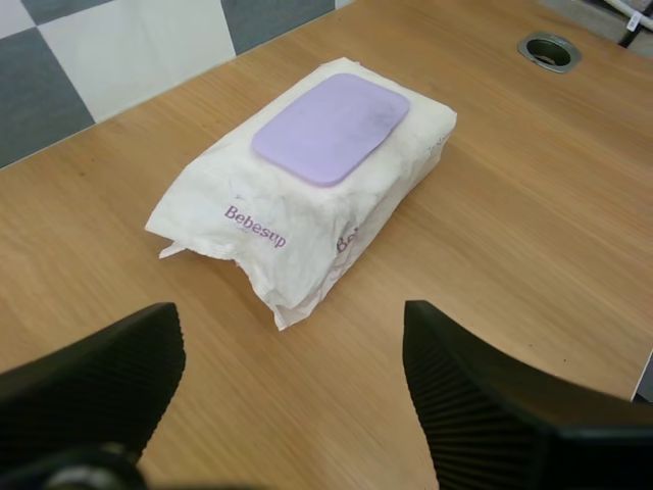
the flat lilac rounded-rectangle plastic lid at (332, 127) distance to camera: 259 millimeters.
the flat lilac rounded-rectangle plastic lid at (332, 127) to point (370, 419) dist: 185 millimeters.
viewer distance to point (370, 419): 239 millimeters.
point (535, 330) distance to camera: 281 millimeters.
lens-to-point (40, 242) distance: 276 millimeters.
